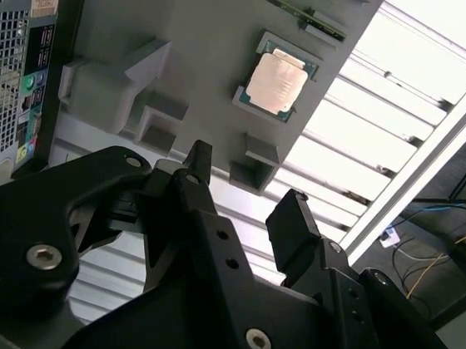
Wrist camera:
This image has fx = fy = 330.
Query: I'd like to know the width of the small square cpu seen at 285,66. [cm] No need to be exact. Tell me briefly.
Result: Looks like 4 centimetres.
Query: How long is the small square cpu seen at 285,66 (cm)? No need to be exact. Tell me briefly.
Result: I make the small square cpu seen at 285,66 about 6 centimetres.
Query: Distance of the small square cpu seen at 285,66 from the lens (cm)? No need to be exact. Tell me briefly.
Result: I'd estimate 27 centimetres.
